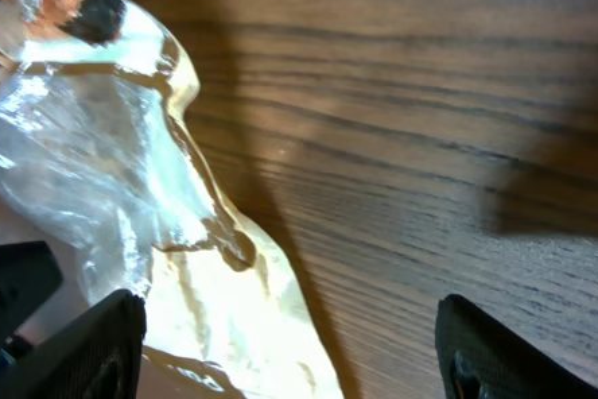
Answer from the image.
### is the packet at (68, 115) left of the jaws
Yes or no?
yes

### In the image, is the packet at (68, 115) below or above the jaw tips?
In the image, the packet at (68, 115) is above the jaw tips.

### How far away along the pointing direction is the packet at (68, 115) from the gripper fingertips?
About 4.6 cm, forward only.

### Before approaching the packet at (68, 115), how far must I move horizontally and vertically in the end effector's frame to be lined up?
Move 6.6 cm to the left and 2.9 cm up.

